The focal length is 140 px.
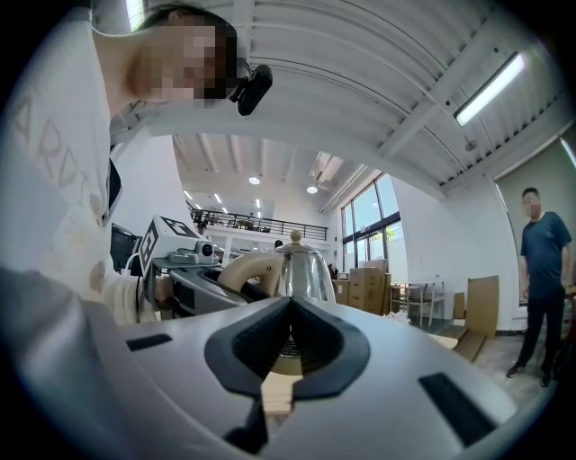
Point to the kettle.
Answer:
(297, 269)

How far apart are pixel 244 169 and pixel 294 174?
2.723 m

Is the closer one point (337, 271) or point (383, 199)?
point (383, 199)

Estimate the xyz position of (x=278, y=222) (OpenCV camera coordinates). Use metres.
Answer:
(-0.663, -0.370, 6.935)

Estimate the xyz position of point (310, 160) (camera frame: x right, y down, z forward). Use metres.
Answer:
(0.840, -2.991, 5.447)

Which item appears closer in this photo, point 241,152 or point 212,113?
point 212,113

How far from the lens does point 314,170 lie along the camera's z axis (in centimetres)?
557.2

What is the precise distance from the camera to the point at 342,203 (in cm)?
651.4

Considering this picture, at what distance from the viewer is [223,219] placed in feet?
21.959

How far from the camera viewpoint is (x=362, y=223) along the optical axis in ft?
17.233

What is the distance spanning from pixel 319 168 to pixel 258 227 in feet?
13.192

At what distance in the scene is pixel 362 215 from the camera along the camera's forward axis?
17.492 ft

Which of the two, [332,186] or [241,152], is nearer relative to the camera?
[241,152]

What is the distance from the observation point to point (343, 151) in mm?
1567

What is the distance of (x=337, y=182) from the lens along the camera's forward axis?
20.276 ft

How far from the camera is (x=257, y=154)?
5.683 meters

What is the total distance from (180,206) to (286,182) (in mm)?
5161

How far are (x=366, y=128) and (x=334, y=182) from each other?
16.607 feet
